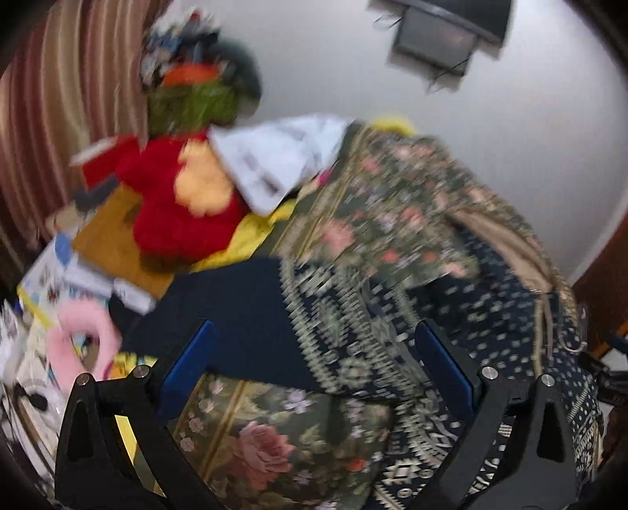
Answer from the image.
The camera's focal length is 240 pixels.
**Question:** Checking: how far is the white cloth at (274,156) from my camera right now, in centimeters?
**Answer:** Estimated at 44.0 centimeters.

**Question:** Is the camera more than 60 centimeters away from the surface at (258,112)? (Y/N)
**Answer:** Y

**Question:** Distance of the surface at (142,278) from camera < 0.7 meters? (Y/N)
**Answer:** Y

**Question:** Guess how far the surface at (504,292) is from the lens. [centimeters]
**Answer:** It's about 28.3 centimeters away.

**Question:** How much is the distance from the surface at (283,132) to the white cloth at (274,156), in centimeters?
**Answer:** Around 15.1 centimeters.

